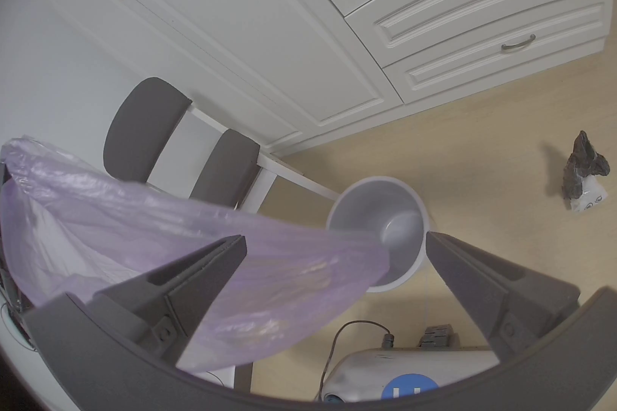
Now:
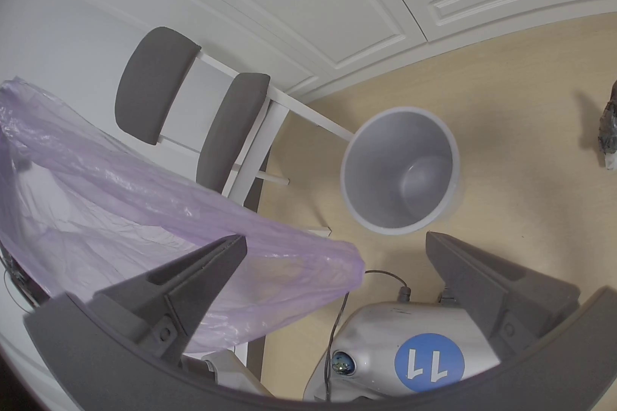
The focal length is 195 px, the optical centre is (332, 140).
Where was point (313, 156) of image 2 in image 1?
[297, 207]
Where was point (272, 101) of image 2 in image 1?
[261, 168]
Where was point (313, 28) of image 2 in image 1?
[299, 91]
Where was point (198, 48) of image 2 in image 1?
[189, 102]
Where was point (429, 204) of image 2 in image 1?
[408, 256]
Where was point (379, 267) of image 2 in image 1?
[363, 316]
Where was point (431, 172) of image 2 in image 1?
[409, 226]
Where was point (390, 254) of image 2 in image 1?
[374, 304]
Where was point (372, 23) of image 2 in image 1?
[353, 89]
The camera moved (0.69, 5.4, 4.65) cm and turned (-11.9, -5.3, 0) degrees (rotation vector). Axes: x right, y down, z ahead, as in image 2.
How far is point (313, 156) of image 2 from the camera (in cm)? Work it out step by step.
Match in image 1: (297, 207)
Lens distortion: small
Without the rotation = (297, 207) rotated by (11.9, 5.3, 0) degrees = (317, 164)
Disparity in y = 164 - 156 = 8 px, too small to triangulate
Depth ≈ 87.7 cm
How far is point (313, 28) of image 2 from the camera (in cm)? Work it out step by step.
Match in image 1: (299, 91)
Lens distortion: too large to triangulate
Depth ≈ 57.5 cm
